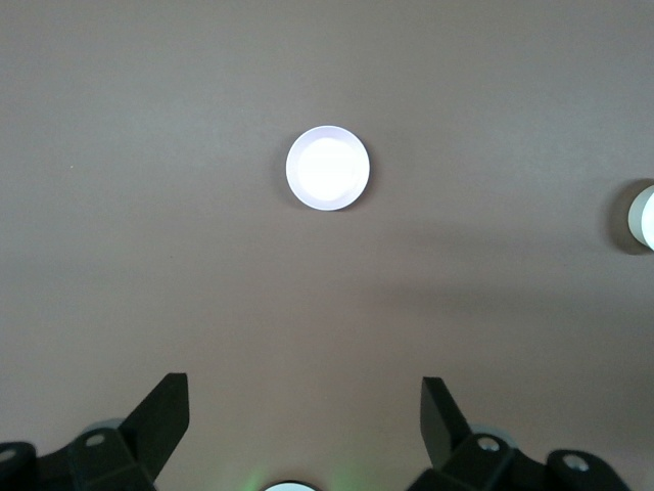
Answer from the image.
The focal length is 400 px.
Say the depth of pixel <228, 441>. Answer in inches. 27.5in
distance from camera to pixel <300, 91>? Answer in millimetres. 595mm
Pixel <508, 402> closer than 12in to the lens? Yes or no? No
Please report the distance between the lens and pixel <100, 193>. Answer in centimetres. 62.7cm
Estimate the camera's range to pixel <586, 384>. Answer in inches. 26.1in
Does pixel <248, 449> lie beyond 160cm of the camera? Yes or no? No
